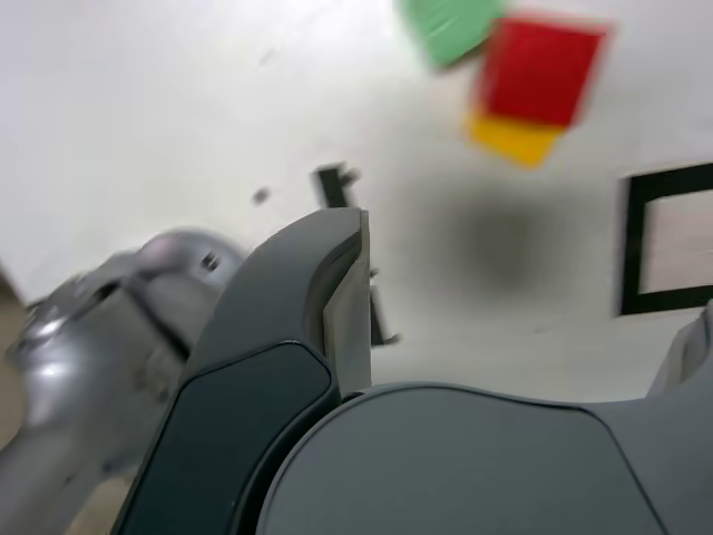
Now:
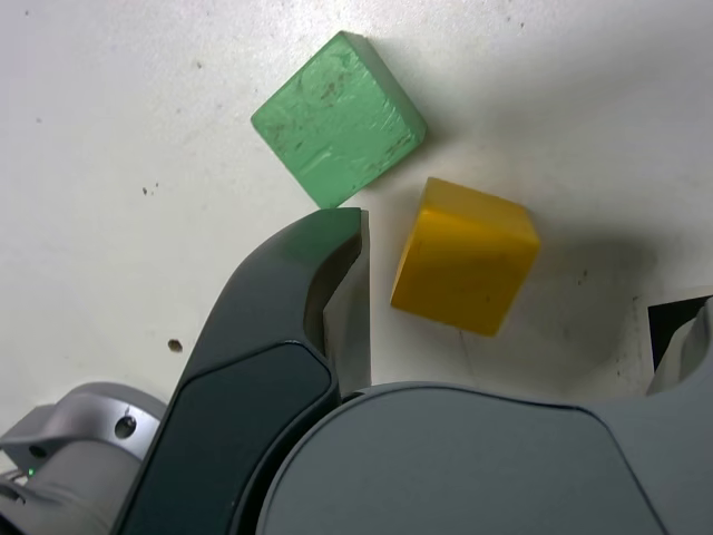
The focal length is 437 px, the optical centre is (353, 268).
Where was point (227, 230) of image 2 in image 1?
[335, 86]
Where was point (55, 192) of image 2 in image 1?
[186, 42]
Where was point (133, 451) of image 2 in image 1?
[212, 285]
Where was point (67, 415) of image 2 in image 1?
[157, 252]
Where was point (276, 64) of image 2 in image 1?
out of view
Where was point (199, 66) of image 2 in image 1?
out of view
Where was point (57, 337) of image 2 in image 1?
[152, 183]
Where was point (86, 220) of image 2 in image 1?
[209, 70]
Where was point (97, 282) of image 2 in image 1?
[205, 130]
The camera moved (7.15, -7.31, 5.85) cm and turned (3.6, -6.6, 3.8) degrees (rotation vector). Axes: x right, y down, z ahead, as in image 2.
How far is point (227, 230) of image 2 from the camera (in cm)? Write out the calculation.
In image 1: (335, 86)
Lens distortion: small
Corrected for the turn = (335, 86) rotated by (-3.6, 6.6, -3.8) degrees = (374, 117)
Shift in x = 374 - 227 = 147 px
Pixels from centre = 374 - 353 = 21 px
Depth = (focal length × move right - pixels from centre × move ahead) / shift = (437 × 7.15 - 21 × 5.85) / 147 = (3124.55 - 122.85) / 147 = 3001.7 / 147 = 20.4 cm
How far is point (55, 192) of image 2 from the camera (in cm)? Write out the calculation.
In image 1: (186, 42)
Lens distortion: small
Corrected for the turn = (186, 42) rotated by (-3.6, 6.6, -3.8) degrees = (233, 92)
Shift in x = 233 - 55 = 178 px
Pixels from centre = 233 - 353 = -120 px
Depth = (focal length × move right - pixels from centre × move ahead) / shift = (437 × 7.15 - (-120) × 5.85) / 178 = (3124.55 - (-702)) / 178 = 3826.55 / 178 = 21.5 cm
